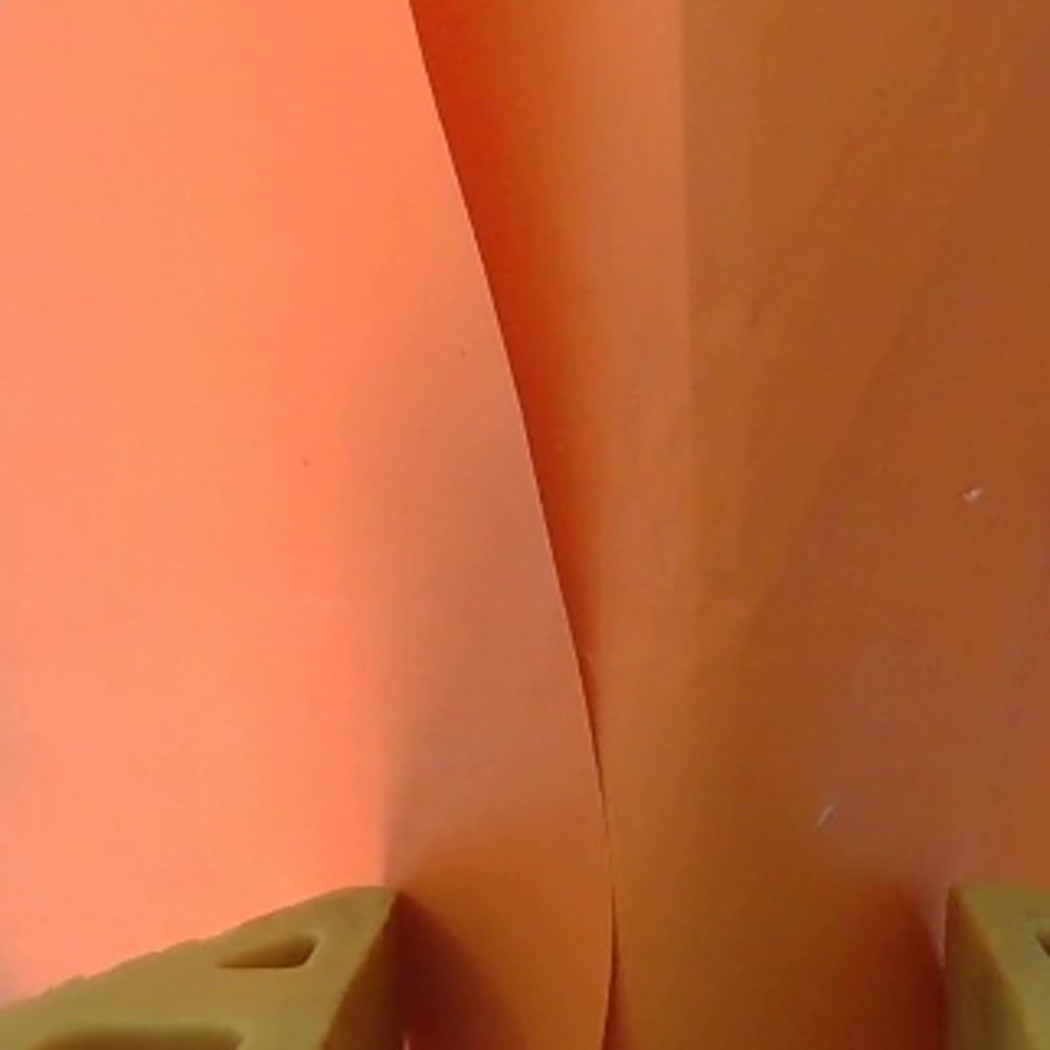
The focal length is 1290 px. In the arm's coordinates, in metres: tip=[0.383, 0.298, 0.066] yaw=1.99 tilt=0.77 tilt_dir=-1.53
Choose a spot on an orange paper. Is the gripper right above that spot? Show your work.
Orange paper: pixel (135, 237)
Spot straight below the gripper: (685, 947)
Gap right in the image ≈ -0.047 m
Gap up in the image ≈ 0.051 m
Image right, in the arm's axes = (cos(yaw), sin(yaw)) = (cos(1.99), sin(1.99)) = (-0.407, 0.913)
Image up, in the arm's axes = (-sin(yaw), cos(yaw)) = (-0.913, -0.407)
Move = gap right × image right + gap up × image up = -0.047 × (-0.407, 0.913) + 0.051 × (-0.913, -0.407) = (-0.027, -0.064) m
New position = tip + move = (0.383, 0.298) + (-0.027, -0.064) = (0.356, 0.234) m
Distance to move = √((-0.027)² + (-0.064)²) = 0.069 m
Lined up (within 0.02 m)? 0.069 ≥ 0.02, so no
